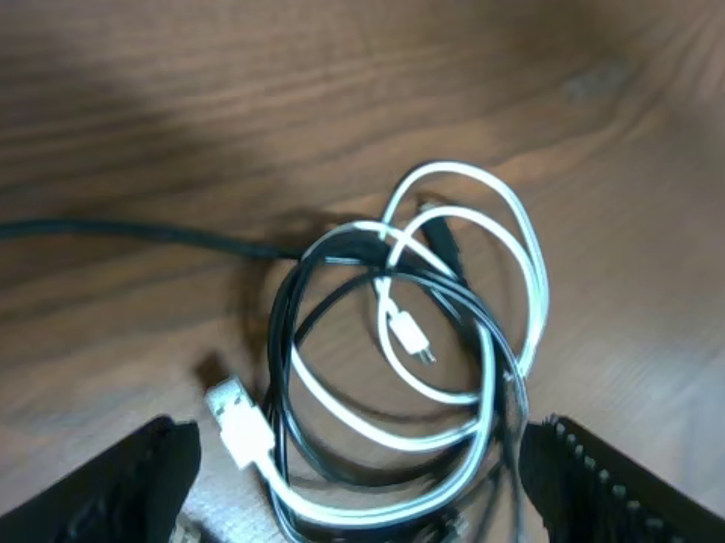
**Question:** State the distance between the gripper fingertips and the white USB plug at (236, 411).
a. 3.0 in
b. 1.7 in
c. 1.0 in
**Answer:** a.

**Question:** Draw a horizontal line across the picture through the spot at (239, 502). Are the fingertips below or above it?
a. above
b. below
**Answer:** a.

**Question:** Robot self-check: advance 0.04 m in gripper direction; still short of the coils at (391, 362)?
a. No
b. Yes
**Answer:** b.

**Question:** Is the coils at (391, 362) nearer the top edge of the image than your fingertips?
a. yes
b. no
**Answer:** a.

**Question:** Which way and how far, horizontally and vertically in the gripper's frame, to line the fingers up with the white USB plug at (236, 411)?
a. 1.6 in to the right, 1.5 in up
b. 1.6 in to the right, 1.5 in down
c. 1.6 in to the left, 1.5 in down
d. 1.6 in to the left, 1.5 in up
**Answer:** c.

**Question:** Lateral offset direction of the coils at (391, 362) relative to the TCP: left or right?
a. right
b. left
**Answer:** a.

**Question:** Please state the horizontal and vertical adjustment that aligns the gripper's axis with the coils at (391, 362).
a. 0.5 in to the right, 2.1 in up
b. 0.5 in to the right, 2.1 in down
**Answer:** b.

